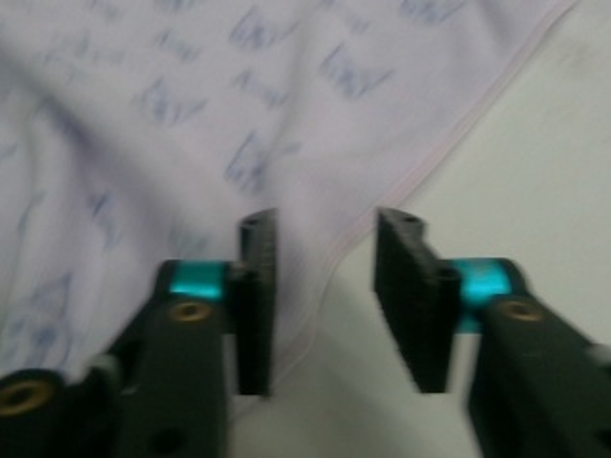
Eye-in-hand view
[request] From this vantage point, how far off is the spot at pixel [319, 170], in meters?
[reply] approximately 0.149 m
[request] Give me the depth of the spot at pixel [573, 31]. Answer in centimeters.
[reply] approximately 18.2 cm
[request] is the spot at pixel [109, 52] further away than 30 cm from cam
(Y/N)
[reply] N
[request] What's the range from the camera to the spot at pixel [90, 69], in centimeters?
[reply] approximately 18.1 cm
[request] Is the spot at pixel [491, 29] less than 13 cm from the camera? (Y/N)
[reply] N
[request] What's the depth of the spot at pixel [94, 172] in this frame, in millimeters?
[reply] approximately 142 mm
